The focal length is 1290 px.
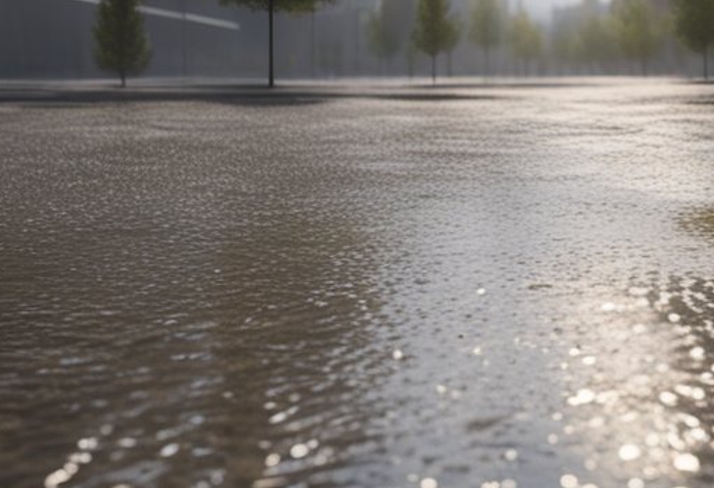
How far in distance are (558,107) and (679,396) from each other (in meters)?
13.1

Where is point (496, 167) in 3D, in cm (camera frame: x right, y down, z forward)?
(70, -38, 642)

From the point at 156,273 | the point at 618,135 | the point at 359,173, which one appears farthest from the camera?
the point at 618,135

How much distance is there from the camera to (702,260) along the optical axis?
10.5 ft

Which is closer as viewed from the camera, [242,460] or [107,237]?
[242,460]

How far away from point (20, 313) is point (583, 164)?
14.3 ft

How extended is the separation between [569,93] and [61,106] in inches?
339

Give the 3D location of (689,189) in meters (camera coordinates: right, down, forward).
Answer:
(1.36, -0.22, 5.17)

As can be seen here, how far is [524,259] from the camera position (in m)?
3.26

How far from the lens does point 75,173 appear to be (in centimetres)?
634

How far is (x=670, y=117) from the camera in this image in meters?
11.9

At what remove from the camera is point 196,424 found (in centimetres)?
166

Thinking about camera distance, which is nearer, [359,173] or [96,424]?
[96,424]

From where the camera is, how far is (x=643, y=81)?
121 feet

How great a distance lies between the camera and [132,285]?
2.98 meters

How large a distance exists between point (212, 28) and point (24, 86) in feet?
144

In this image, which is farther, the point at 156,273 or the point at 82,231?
the point at 82,231

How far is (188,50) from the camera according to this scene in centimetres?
6449

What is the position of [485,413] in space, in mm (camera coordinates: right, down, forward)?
(168, 222, 1679)

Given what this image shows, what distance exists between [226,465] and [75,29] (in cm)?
4620

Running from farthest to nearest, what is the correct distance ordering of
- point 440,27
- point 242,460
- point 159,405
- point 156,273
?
point 440,27
point 156,273
point 159,405
point 242,460

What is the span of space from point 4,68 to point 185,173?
35396mm

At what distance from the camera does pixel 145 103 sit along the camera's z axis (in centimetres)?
1669
